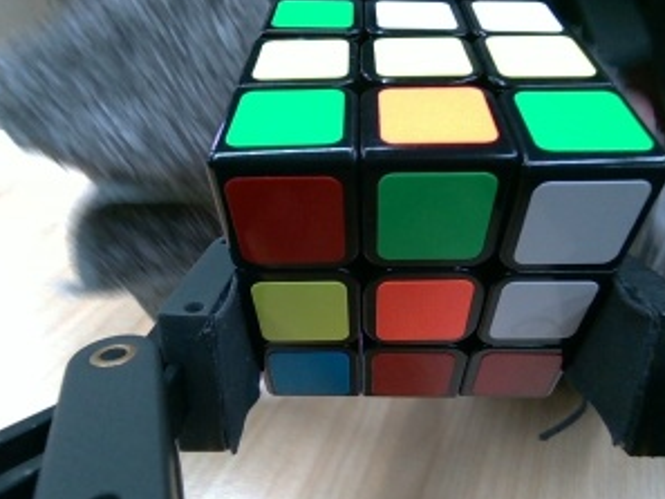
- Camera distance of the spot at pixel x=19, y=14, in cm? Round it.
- 159 centimetres
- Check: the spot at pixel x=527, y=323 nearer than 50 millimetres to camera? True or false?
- false
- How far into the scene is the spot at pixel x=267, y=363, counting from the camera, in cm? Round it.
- 10 centimetres
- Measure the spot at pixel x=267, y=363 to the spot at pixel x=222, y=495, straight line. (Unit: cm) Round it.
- 9 centimetres
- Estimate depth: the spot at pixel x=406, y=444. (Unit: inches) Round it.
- 7 inches
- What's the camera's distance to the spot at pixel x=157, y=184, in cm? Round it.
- 14 centimetres
